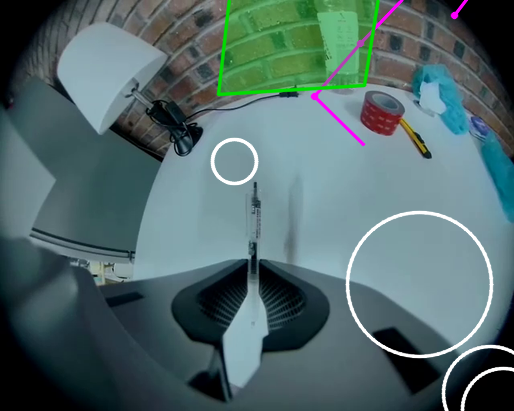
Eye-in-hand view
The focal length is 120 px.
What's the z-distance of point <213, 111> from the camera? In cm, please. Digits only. 30.7
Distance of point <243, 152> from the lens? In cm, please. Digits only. 20.1
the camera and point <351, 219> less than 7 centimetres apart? no
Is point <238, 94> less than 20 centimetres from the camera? no
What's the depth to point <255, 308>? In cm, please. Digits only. 12.2
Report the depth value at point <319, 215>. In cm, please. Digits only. 12.9
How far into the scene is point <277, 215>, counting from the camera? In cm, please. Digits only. 14.7
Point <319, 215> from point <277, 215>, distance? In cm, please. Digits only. 4.9
